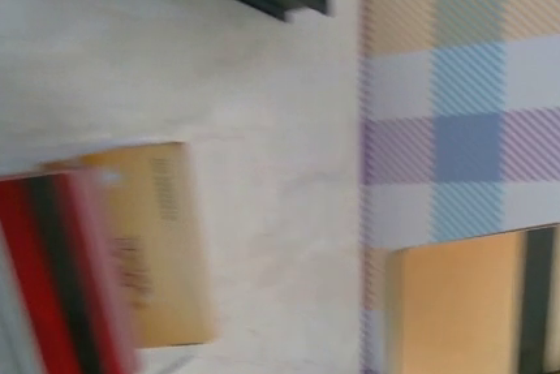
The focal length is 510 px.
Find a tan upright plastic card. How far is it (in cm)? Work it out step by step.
Location: (158, 252)
Endpoints: (123, 148), (155, 345)
Span in pixels = √((155 − 123)² + (345 − 148)²) = 200 px
True span ≈ 8.3 cm
Depth = focal length × true span / span in pixels = 510 × 8.3 / 200 = 21.2 cm
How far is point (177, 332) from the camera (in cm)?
21.7
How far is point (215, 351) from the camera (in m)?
0.36
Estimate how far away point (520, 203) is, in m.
0.65
